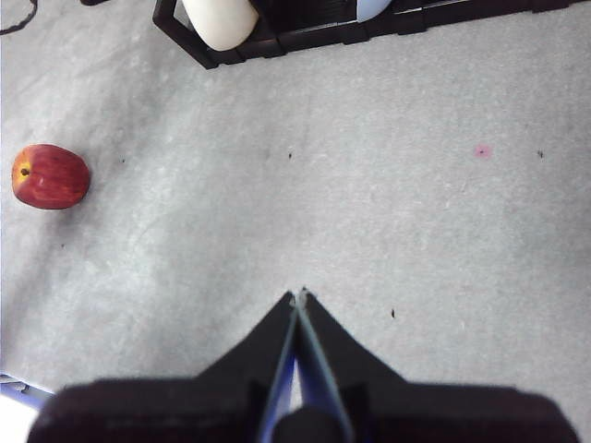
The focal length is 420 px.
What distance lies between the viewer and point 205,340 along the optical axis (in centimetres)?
36.6

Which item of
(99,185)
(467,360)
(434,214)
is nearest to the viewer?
(467,360)

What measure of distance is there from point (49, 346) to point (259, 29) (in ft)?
1.300

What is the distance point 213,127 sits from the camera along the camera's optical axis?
0.427 metres

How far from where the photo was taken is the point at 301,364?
0.376 feet

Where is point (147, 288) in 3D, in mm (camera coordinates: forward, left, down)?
(410, 153, 67)

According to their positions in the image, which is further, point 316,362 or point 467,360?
point 467,360

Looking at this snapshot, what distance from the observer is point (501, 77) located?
1.024ft

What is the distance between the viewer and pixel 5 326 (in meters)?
0.494

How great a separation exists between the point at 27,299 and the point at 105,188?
0.529ft

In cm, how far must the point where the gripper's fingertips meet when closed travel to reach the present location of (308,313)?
2.3

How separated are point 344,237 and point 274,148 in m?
0.114

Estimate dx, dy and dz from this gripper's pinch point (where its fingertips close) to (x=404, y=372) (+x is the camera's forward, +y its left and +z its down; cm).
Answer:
(15.7, -7.1, 8.0)

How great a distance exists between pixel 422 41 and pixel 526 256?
193 millimetres

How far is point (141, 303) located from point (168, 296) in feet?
0.112

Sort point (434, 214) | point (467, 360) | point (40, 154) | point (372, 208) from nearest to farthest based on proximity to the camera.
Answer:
point (467, 360) → point (434, 214) → point (372, 208) → point (40, 154)

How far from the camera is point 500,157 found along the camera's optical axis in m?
0.298

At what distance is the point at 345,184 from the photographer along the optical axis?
0.346 metres

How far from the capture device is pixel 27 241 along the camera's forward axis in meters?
0.515

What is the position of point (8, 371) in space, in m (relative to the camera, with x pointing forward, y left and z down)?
(0.471, 0.333, 0.172)

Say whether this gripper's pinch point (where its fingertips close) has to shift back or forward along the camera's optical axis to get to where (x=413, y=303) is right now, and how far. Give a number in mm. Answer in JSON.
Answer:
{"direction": "forward", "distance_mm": 166}

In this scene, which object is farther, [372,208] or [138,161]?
[138,161]

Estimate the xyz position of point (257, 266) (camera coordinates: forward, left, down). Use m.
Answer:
(0.363, 0.040, 0.040)

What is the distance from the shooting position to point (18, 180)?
44.3cm

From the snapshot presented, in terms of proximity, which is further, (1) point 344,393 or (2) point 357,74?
(2) point 357,74

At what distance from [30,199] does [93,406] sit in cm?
47.7

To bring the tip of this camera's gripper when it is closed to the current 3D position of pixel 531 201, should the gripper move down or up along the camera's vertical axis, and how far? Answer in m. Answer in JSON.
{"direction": "up", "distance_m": 0.038}
